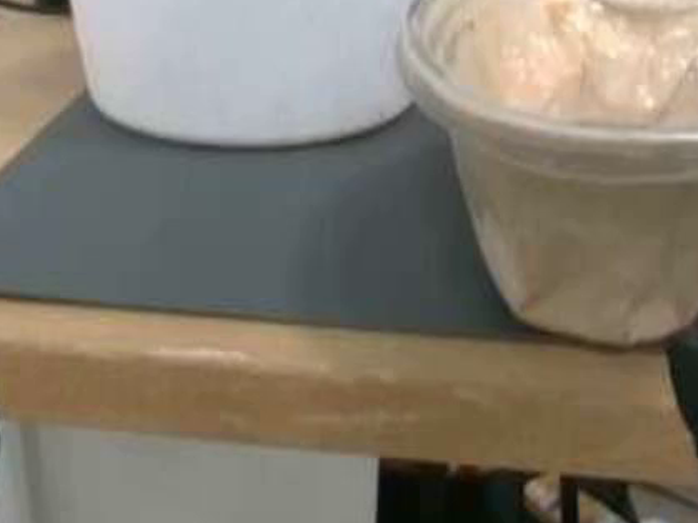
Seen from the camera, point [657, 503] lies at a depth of 58.7 inches.
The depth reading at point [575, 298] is 10.1 inches.
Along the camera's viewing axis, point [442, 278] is 12.0 inches out.
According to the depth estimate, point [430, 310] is 11.2 inches from the camera.
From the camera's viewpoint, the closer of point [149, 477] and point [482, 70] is point [482, 70].
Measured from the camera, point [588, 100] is 13.6 inches away.
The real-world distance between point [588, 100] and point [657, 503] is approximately 50.6 inches.
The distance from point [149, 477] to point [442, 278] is 33.9 inches.
